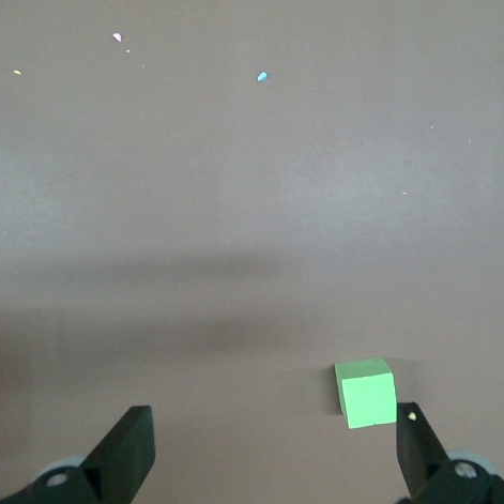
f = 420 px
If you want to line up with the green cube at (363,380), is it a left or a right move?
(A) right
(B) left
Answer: A
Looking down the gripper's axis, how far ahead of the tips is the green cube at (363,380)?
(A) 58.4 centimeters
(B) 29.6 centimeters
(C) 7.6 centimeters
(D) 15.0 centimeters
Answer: B
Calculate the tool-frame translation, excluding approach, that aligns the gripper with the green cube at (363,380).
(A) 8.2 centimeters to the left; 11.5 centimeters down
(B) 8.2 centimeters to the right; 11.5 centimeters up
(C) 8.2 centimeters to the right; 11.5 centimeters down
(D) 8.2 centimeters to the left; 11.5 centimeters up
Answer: C
